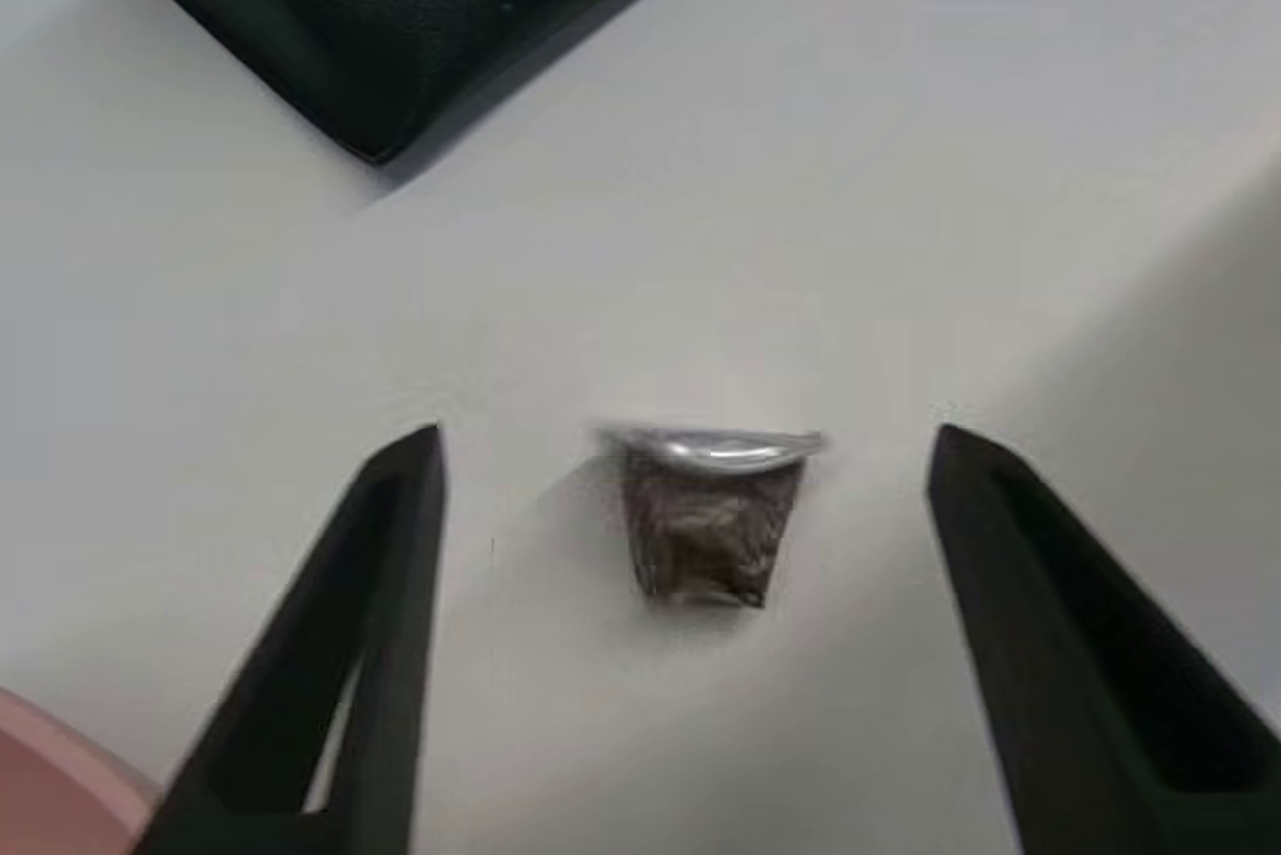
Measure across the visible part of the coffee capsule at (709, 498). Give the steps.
Physical size ≈ 2.8 cm
Opposite edges: (705, 605), (712, 430)
Size in pixels = √((712 − 705)² + (605 − 430)²) = 175 px
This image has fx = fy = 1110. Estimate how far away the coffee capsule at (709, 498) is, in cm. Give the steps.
Depth = focal length × physical size ÷ size in pixels = 1110 × 2.8 ÷ 175 = 17.8 cm
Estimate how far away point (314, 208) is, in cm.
19.8
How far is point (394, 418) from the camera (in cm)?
18.8
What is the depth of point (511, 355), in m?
0.190
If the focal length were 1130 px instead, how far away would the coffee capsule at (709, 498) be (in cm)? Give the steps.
Depth = focal length × physical size ÷ size in pixels = 1130 × 2.8 ÷ 175 = 18.1 cm
